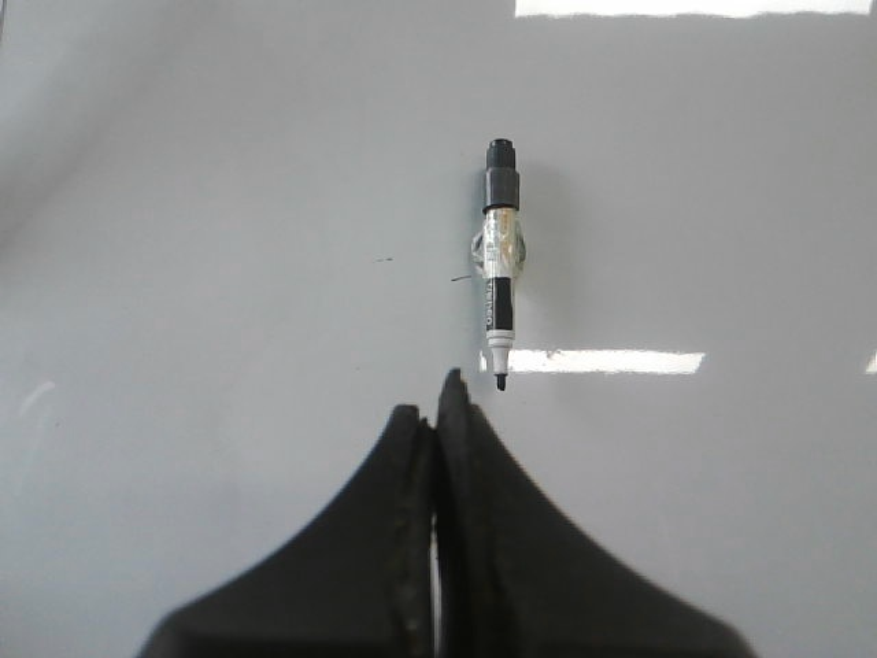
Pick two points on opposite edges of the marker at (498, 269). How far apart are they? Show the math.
True size ≈ 13.3 cm
Opposite edges: (498, 139), (498, 390)
Size in pixels = 390 - 139 = 251 px
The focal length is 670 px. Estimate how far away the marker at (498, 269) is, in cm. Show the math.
Depth = focal length × true size / size in pixels = 670 × 13.3 / 251 = 35.5 cm
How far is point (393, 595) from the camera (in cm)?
5.9
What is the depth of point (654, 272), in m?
0.38
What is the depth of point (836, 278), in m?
0.37
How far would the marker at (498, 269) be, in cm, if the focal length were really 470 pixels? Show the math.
Depth = focal length × true size / size in pixels = 470 × 13.3 / 251 = 24.9 cm
